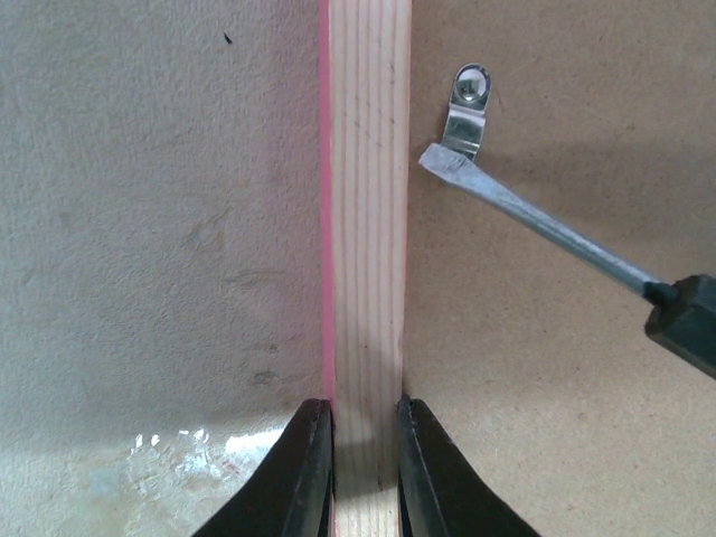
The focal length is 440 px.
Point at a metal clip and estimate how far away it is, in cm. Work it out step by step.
Position in the image: (461, 137)
Edge pixels: (459, 152), (477, 64)
Size in the image = sqrt((477 - 459)^2 + (152 - 64)^2) = 90 px
Actual size ≈ 1.7 cm
Depth = focal length * actual size / size in the image = 440 * 1.7 / 90 = 8.3 cm
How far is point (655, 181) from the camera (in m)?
0.10
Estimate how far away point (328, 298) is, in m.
0.08
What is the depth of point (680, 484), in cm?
11.5
